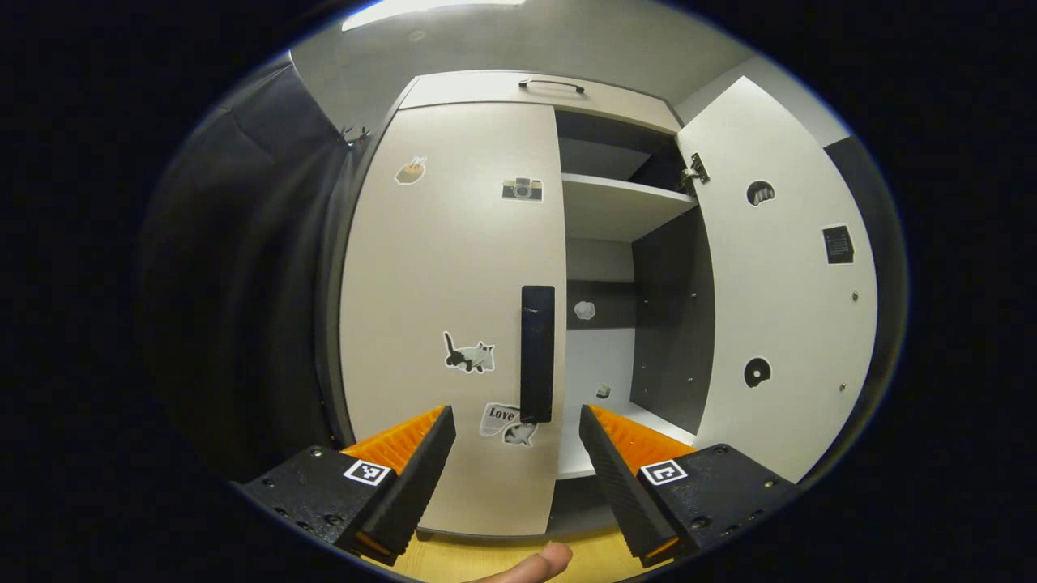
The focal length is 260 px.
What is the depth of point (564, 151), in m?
0.442
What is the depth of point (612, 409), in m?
0.520
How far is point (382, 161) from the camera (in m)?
0.266
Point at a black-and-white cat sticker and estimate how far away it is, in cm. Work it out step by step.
Pixel: (468, 354)
Edge pixels: (446, 349), (494, 362)
Apparent span = √((494 - 446)² + (362 - 349)²) = 50 px
Actual span ≈ 5.0 cm
Distance from the camera = focal length × actual span / apparent span = 260 × 5.0 / 50 = 26.0 cm
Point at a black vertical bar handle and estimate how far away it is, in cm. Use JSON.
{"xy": [536, 353], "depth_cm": 22.7}
